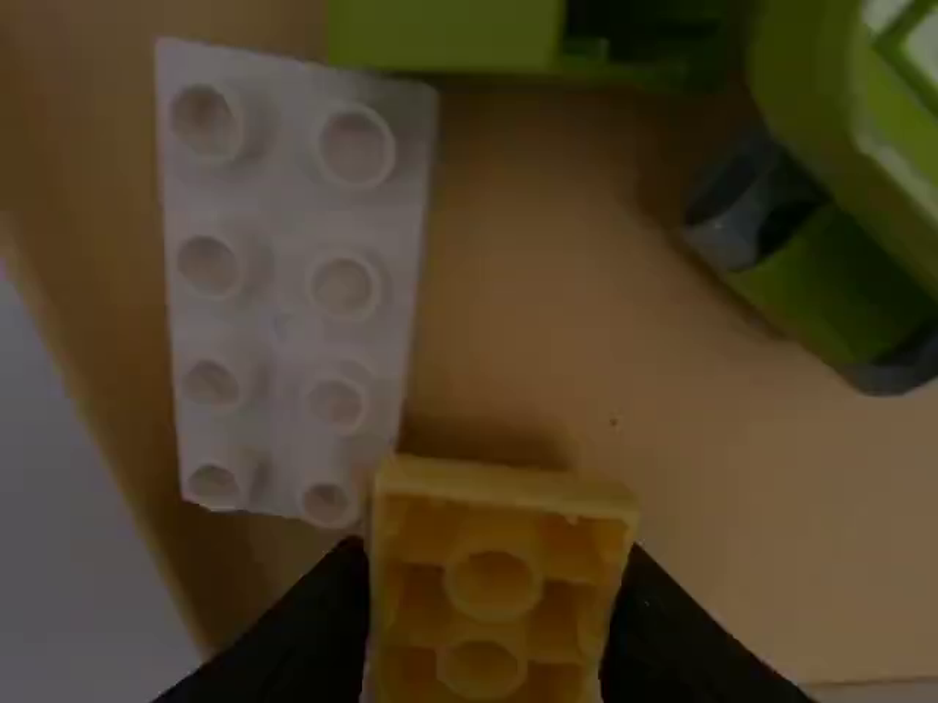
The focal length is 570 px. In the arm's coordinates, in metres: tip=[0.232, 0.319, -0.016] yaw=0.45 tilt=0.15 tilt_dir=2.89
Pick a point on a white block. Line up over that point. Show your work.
White block: at (287, 286)
Spot straight below the gripper: (484, 564)
Error right in the image: about -0.025 m
Error up in the image: about 0.048 m
Image right, in the arm's axes = (cos(yaw), sin(yaw)) = (cos(0.45), sin(0.45)) = (0.900, 0.435)
Image up, in the arm's axes = (-sin(yaw), cos(yaw)) = (-0.435, 0.900)
Move = error right * image right + error up * image up = -0.025 * (0.900, 0.435) + 0.048 * (-0.435, 0.900) = (-0.043, 0.032) m
Target = tip + move = (0.232, 0.319) + (-0.043, 0.032) = (0.189, 0.351) m
Length of the move = sqrt((-0.043)^2 + 0.032^2) = 0.054 m
Lined up already (within 0.02 m)? 0.054 >= 0.02, so no
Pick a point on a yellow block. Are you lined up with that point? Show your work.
Yellow block: at (497, 582)
Spot straight below the gripper: (484, 564)
Error right in the image: about 0.004 m
Error up in the image: about 0.016 m, ignoring height (the point only appears below the landing spot because of the viewpoint)
Image right, in the arm's axes = (cos(yaw), sin(yaw)) = (cos(0.45), sin(0.45)) = (0.900, 0.435)
Image up, in the arm's axes = (-sin(yaw), cos(yaw)) = (-0.435, 0.900)
Move = error right * image right + error up * image up = 0.004 * (0.900, 0.435) + 0.016 * (-0.435, 0.900) = (-0.003, 0.016) m
Target = tip + move = (0.232, 0.319) + (-0.003, 0.016) = (0.229, 0.335) m
Length of the move = sqrt((-0.003)^2 + 0.016^2) = 0.016 m
Lined up (within 0.02 m)? 0.016 < 0.02, so yes
